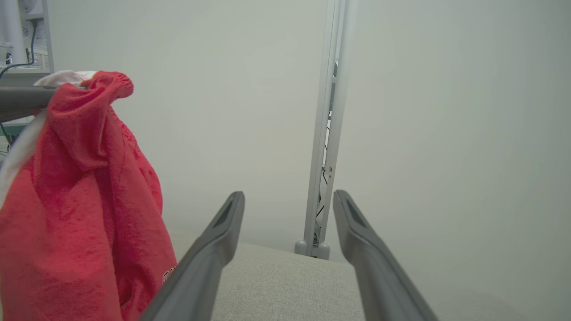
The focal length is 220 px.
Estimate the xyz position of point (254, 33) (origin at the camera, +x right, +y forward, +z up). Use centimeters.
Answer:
(-8.7, 63.9, 37.1)

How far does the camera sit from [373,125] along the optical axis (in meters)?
0.619

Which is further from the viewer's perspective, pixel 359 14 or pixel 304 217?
pixel 304 217

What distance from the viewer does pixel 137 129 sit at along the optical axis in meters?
0.764

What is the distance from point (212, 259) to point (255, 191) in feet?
2.184

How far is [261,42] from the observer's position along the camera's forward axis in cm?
64.0

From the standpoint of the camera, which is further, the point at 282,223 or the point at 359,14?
the point at 282,223

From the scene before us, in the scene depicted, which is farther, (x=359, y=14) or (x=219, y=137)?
(x=219, y=137)

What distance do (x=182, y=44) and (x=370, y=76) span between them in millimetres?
576

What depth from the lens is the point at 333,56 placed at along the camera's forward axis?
614 millimetres

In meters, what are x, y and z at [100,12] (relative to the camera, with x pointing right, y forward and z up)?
(-0.611, 0.696, 0.489)

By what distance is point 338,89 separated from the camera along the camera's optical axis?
0.623 meters

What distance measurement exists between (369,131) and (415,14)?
315 mm

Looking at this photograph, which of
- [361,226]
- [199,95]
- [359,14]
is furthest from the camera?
[199,95]

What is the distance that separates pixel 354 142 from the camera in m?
0.641

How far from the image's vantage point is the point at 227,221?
3.34 inches

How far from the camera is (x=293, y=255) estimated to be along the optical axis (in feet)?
1.438

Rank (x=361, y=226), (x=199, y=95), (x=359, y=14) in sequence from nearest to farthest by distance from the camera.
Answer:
1. (x=361, y=226)
2. (x=359, y=14)
3. (x=199, y=95)

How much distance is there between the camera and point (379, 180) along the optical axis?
0.644 meters

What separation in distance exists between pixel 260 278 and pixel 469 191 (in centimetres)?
60.4

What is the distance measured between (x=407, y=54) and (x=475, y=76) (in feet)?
0.580

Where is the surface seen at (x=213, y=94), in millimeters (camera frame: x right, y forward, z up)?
(-226, 695, 208)

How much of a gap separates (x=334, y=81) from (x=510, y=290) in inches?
31.81
